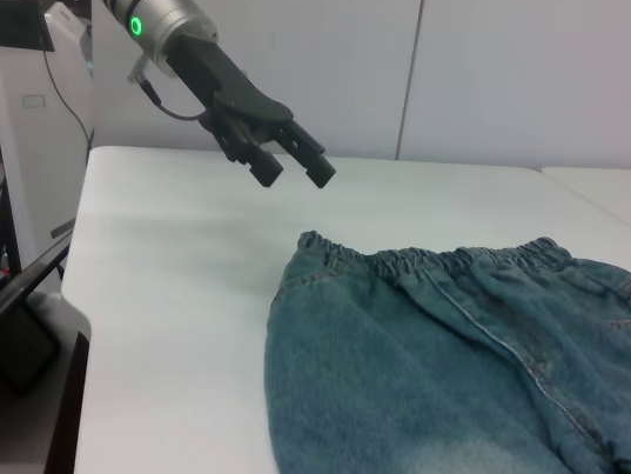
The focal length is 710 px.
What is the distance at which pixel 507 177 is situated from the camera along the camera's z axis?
3.138ft

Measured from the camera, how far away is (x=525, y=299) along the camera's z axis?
548 millimetres

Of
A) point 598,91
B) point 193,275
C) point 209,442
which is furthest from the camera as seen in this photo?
point 598,91

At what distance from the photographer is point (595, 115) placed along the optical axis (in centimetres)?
101.1

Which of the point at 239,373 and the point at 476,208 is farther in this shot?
the point at 476,208

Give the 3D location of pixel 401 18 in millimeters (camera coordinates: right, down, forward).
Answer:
(106, -271, 889)

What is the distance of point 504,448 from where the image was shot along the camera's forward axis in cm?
41.0

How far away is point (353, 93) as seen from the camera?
920mm

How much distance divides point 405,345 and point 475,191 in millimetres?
421

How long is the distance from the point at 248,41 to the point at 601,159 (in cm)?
54.1

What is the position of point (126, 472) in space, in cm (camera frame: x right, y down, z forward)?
(-9.6, 12.0, 36.4)

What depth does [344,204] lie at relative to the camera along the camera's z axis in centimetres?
78.0

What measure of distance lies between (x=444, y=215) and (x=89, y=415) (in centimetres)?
48.1

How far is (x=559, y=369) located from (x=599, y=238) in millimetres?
327

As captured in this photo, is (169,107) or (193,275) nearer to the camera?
(193,275)

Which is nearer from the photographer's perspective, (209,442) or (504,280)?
(209,442)

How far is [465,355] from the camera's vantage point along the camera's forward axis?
0.501 m

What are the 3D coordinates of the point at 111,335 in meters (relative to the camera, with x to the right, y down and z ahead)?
(-0.139, 0.067, 0.482)

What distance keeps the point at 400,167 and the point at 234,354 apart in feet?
1.723

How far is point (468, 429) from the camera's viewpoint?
0.422 metres

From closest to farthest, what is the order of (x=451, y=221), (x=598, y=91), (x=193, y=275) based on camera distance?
(x=193, y=275)
(x=451, y=221)
(x=598, y=91)

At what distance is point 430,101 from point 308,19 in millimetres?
199

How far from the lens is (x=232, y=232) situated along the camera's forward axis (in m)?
0.674
